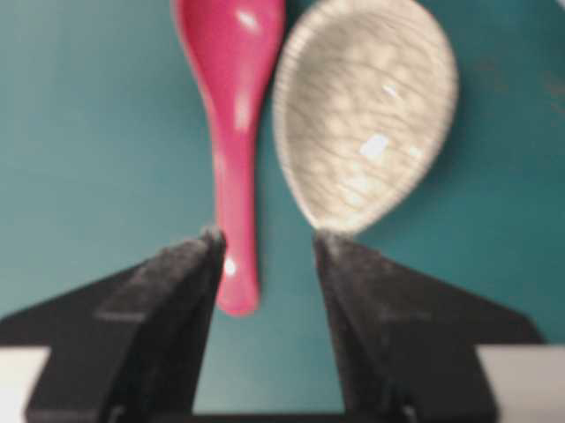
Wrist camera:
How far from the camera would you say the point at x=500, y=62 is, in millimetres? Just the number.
222
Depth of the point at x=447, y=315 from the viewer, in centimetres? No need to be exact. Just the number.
9
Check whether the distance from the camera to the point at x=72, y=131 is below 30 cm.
yes
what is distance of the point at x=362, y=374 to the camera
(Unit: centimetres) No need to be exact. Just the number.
12
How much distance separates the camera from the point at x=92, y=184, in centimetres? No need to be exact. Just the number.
23
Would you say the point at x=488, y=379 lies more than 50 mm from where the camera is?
yes
